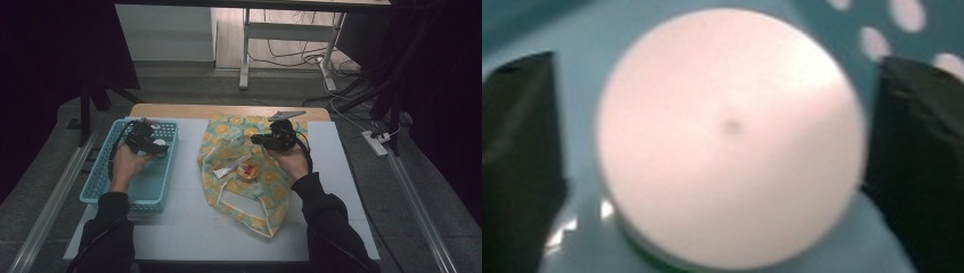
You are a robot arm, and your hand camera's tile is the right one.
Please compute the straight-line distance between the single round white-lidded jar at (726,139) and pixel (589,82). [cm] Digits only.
6.8
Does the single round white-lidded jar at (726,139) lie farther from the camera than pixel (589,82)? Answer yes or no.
no
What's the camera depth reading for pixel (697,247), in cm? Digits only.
8.3
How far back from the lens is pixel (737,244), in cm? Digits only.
8.4
